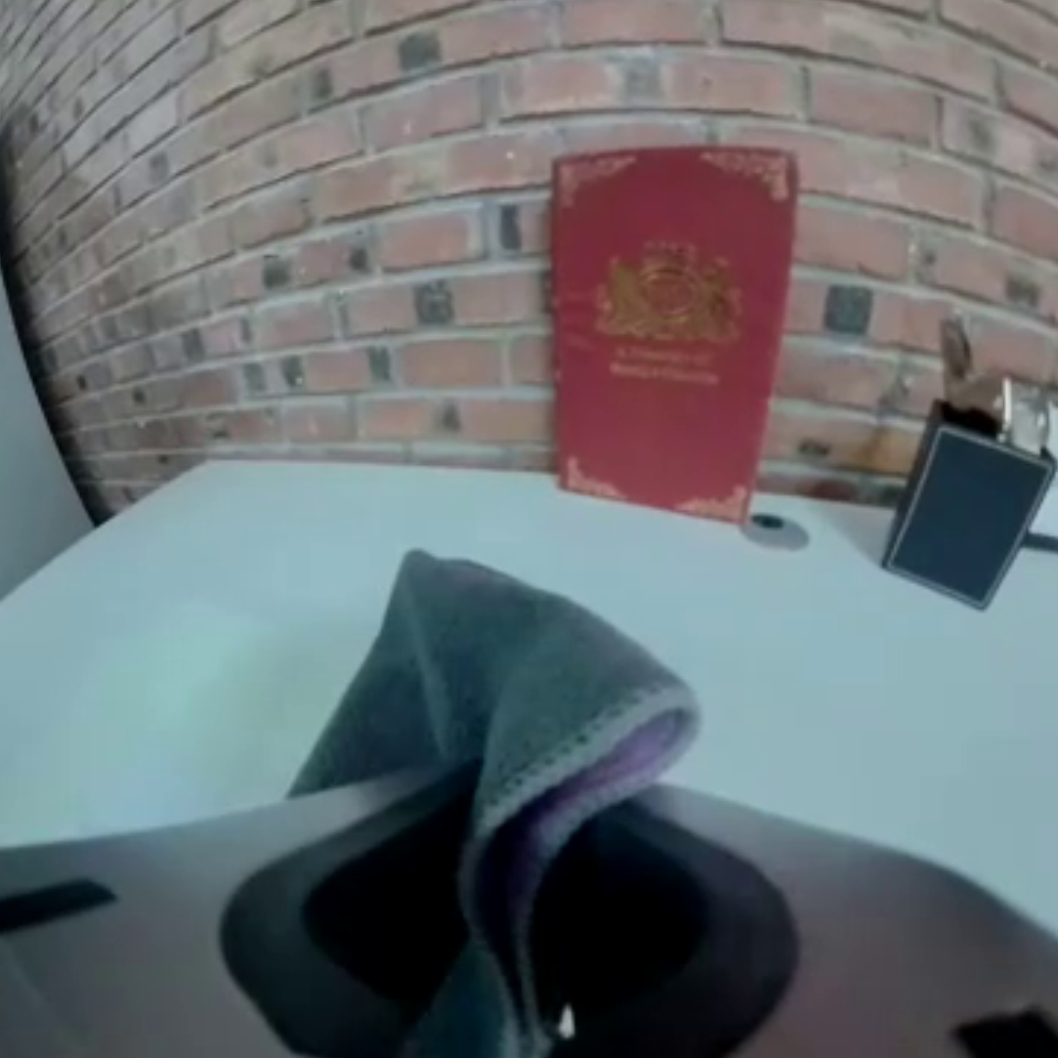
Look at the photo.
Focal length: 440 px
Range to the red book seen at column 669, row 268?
27.5 cm.
